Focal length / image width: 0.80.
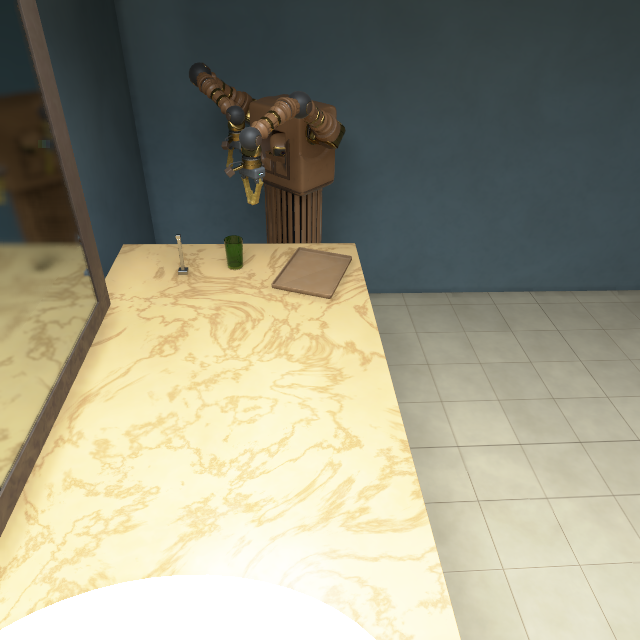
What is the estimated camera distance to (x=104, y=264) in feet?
7.425

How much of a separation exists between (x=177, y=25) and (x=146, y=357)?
188.3cm

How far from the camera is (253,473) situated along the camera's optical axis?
116.6 centimetres

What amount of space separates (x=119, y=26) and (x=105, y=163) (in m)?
0.767

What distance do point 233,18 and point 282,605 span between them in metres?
2.583

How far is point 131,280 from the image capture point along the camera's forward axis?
1.826 metres

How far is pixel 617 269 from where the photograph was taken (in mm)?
3542

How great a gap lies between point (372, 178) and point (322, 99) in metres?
0.536

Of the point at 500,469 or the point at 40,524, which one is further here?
the point at 500,469

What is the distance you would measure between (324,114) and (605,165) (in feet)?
6.689

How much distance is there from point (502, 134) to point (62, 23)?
2.256 meters

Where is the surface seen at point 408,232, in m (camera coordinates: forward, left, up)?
(3.270, -0.563, 0.556)

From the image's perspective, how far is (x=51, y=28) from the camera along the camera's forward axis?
177.1 centimetres

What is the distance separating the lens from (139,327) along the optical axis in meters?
1.601

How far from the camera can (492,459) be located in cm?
238.2

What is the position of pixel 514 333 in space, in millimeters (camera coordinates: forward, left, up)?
(3192, -1207, -84)

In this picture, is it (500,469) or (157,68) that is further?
(157,68)

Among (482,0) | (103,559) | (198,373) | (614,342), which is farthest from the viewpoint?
(614,342)

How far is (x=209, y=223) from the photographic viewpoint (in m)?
3.143

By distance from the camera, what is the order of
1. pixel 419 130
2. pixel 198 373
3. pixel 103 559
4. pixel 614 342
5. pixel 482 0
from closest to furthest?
pixel 103 559, pixel 198 373, pixel 482 0, pixel 419 130, pixel 614 342

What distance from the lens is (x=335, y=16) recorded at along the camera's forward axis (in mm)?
2551

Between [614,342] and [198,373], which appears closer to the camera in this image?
[198,373]

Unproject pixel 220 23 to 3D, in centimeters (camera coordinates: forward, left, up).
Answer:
(253.5, 49.0, 146.1)
